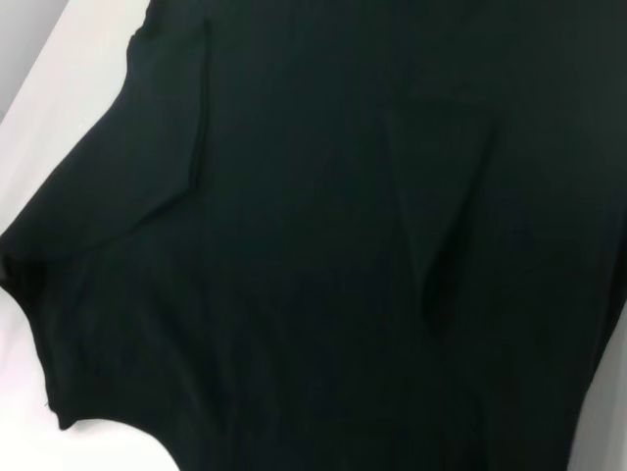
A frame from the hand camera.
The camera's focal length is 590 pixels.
Straight-line distance, the surface at <362, 128> to the surface at <14, 181>: 45.9 cm.
The distance between the camera and the surface at <32, 174> comes out to 59.9 cm.
The 3D distance between the surface at <434, 227> and the surface at <81, 321> comes to 27.9 cm.
The surface at <432, 94> and the surface at <32, 174> are 45.5 cm apart.
The range from the camera to the surface at <248, 380> is 30.2 cm.
The nearer to the camera, of the surface at <81, 321> and the surface at <14, 181>, is the surface at <81, 321>.
The extra depth of the surface at <362, 128> over the surface at <434, 227> is 5.7 cm.
The distance between the lens and the surface at <432, 94> is 30.1 cm.
